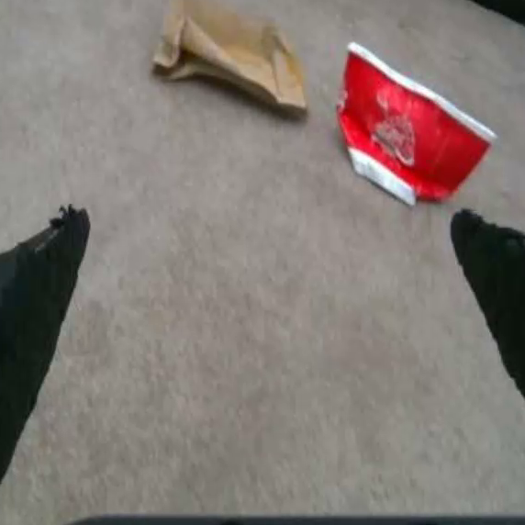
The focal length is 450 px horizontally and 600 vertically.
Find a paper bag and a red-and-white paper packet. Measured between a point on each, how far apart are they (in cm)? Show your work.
Paper bag: pixel (208, 40), depth ≈ 50.3 cm
Red-and-white paper packet: pixel (414, 144), depth ≈ 47.3 cm
Difference across the image ≈ 23.8 cm
Depth difference = 50.3 - 47.3 = 3.0 cm
Straight-line distance = √(difference across the image² + depth difference²) = √(23.8² + 3.0²) = 24.0 cm
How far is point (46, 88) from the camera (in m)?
0.459
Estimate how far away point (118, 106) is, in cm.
47.1
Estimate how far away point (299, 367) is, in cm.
31.6
